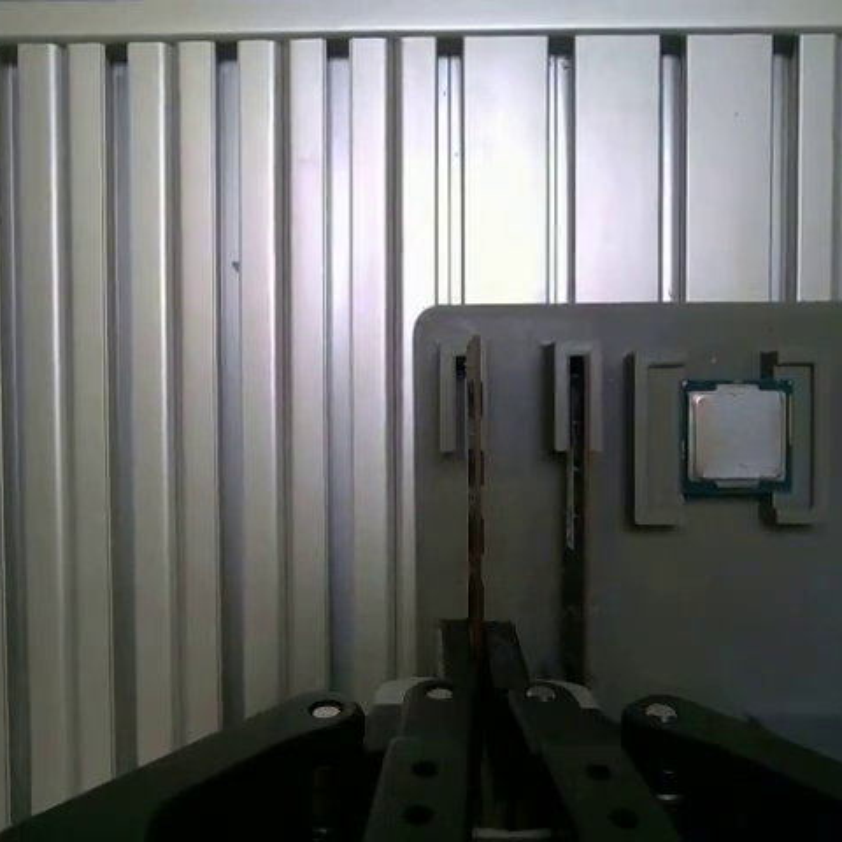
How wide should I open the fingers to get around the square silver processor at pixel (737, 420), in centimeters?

approx. 3.2 cm

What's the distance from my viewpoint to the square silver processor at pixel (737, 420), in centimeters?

approx. 22.4 cm

